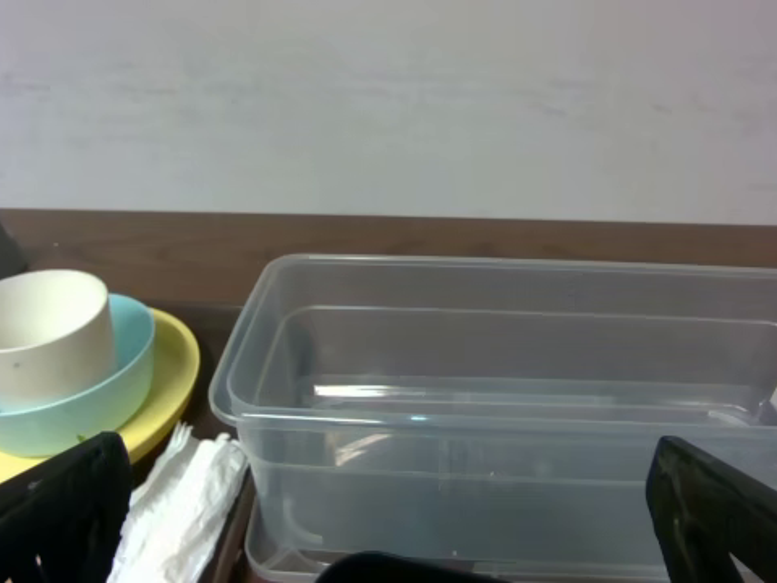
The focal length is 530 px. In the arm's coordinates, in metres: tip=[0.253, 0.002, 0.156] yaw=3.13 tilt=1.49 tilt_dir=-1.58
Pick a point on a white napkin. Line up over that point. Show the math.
White napkin: at (180, 504)
Spot straight below the gripper: below the image
Error right in the image ≈ -0.102 m
Error up in the image ≈ 0.102 m
Image right, in the arm's axes = (cos(yaw), sin(yaw)) = (cos(3.13), sin(3.13)) = (-1.000, 0.012)
Image up, in the arm's axes = (-sin(yaw), cos(yaw)) = (-0.012, -1.000)
Move = error right · image right + error up · image up = -0.102 · (-1.000, 0.012) + 0.102 · (-0.012, -1.000) = (0.101, -0.103) m
Goal = tip + move = (0.253, 0.002) + (0.101, -0.103) = (0.354, -0.101) m
Length of the move = √(0.101² + (-0.103)²) = 0.144 m
Lined up to begin with (within 0.02 m)? 0.144 ≥ 0.02, so no
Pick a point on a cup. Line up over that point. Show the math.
Cup: at (28, 329)
Spot straight below the gripper: below the image
Error right in the image ≈ -0.225 m
Error up in the image ≈ 0.201 m
Image right, in the arm's axes = (cos(yaw), sin(yaw)) = (cos(3.13), sin(3.13)) = (-1.000, 0.012)
Image up, in the arm's axes = (-sin(yaw), cos(yaw)) = (-0.012, -1.000)
Move = error right · image right + error up · image up = -0.225 · (-1.000, 0.012) + 0.201 · (-0.012, -1.000) = (0.223, -0.204) m
Goal = tip + move = (0.253, 0.002) + (0.223, -0.204) = (0.476, -0.202) m
Length of the move = √(0.223² + (-0.204)²) = 0.302 m
Lined up to begin with (within 0.02 m)? 0.302 ≥ 0.02, so no
